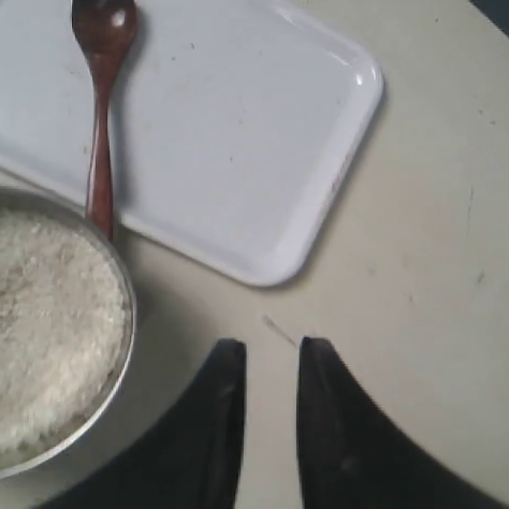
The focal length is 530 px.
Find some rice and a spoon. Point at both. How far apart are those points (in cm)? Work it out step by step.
Rice: at (32, 314), depth ≈ 27.8 cm
Spoon: at (103, 24), depth ≈ 33.9 cm
Difference in the image plane ≈ 17.7 cm
Depth difference = 33.9 - 27.8 = 6.1 cm
Total distance = √(difference in the image plane² + depth difference²) = √(17.7² + 6.1²) = 18.7 cm
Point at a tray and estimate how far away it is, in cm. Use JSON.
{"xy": [247, 102], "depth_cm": 35.6}
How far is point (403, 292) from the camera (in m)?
0.362
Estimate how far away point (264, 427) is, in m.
0.327
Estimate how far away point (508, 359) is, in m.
0.373
